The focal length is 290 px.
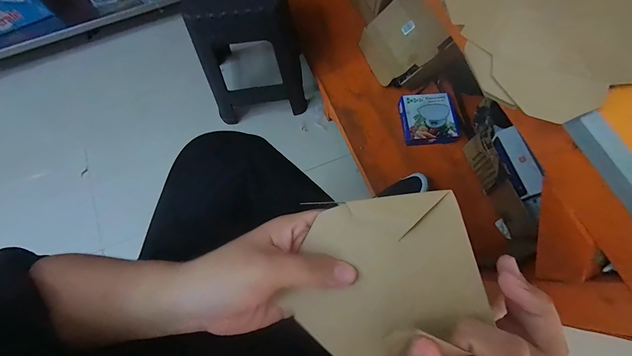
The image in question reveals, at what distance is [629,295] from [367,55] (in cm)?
100.9

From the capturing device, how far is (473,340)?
0.141 metres

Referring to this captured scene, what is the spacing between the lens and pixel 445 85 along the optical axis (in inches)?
39.77

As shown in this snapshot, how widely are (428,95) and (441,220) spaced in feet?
3.068

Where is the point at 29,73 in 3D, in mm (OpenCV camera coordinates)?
(-1610, -585, 1606)

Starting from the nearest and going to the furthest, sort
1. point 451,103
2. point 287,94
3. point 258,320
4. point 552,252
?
point 258,320, point 552,252, point 451,103, point 287,94

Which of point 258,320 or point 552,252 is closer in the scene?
point 258,320

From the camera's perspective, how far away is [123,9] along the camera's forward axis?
1.364 metres

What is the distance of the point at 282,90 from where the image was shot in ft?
3.626

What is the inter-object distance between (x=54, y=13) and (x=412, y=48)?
165.7cm

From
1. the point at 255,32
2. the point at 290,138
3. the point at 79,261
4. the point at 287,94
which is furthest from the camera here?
the point at 290,138

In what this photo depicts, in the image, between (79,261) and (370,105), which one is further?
(370,105)

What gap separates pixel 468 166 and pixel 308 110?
0.649 m

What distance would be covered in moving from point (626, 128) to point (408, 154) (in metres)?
0.747

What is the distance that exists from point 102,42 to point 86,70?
10.93 inches

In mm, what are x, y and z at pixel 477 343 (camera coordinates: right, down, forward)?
(79, 80, 139)

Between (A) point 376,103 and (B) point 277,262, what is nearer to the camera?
(B) point 277,262

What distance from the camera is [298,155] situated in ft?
4.204

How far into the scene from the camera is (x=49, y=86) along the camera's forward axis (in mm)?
1767

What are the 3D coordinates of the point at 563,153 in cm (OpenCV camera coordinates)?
(24.3, -2.4, 28.1)

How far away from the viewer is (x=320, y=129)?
1.241 m

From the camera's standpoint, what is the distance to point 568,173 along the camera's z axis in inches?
11.01

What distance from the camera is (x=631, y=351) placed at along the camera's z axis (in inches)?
35.88
